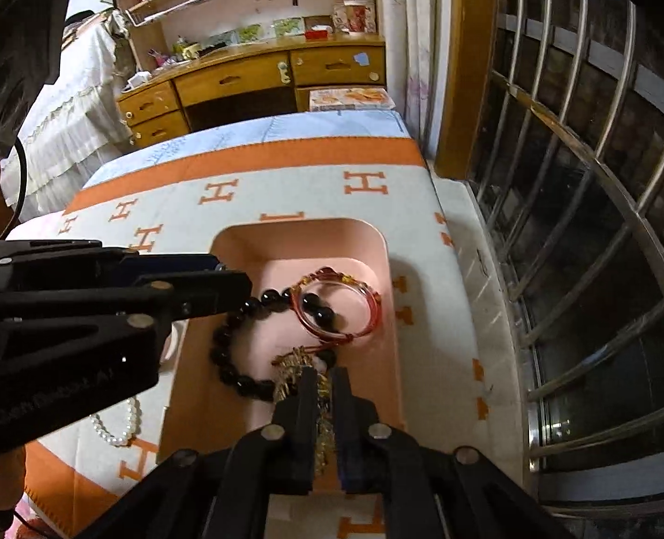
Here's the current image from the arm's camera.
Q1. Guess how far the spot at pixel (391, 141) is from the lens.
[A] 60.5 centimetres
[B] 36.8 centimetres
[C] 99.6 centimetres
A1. B

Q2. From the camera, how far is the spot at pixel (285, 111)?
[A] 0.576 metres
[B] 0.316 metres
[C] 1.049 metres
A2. C

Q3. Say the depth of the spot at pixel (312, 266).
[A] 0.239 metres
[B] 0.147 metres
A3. A

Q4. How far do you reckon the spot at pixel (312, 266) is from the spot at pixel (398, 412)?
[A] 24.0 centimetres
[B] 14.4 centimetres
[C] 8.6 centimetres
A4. B

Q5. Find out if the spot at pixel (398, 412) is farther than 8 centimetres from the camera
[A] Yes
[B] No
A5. A

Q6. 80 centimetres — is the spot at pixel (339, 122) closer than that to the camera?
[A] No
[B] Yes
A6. B

